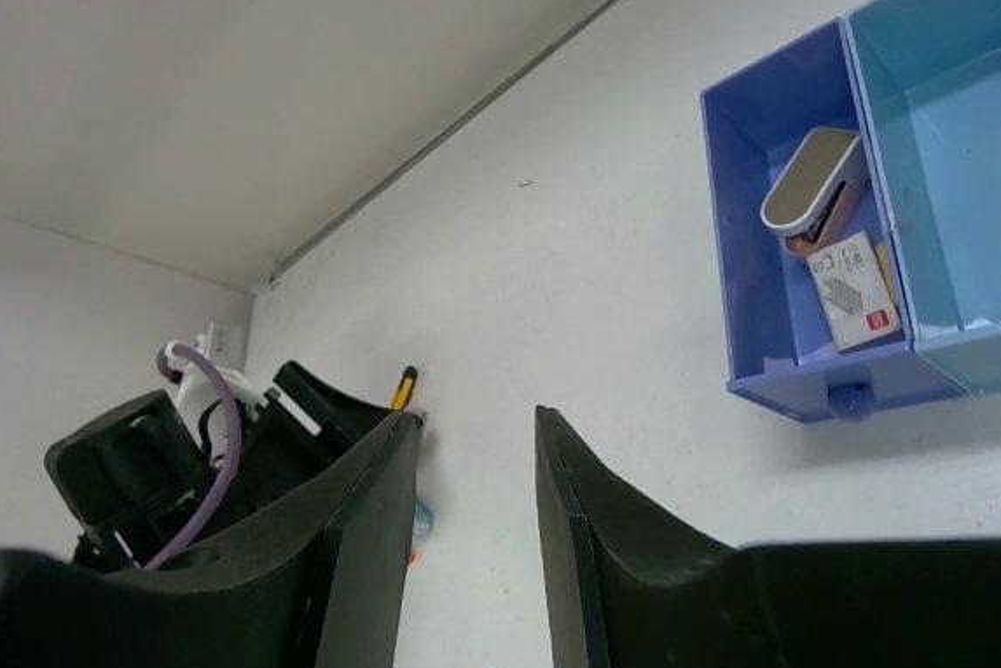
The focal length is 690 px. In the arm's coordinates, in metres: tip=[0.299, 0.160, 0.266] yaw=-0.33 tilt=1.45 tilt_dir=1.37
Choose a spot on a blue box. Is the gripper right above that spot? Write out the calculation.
Blue box: pixel (732, 243)
Going straight down, the gripper lands at: (904, 568)
Offset right in the picture ≈ -0.014 m
Offset up in the picture ≈ 0.144 m
Picture right, in the arm's axes = (cos(yaw), sin(yaw)) = (cos(-0.33), sin(-0.33)) = (0.946, -0.324)
Picture up, in the arm's axes = (-sin(yaw), cos(yaw)) = (0.324, 0.946)
Move = offset right × picture right + offset up × picture up = -0.014 × (0.946, -0.324) + 0.144 × (0.324, 0.946) = (0.033, 0.141) m
New position = tip + move = (0.299, 0.160) + (0.033, 0.141) = (0.332, 0.301) m
Length of the move = √(0.033² + 0.141²) = 0.145 m
Lined up (within 0.02 m)? 0.145 ≥ 0.02, so no
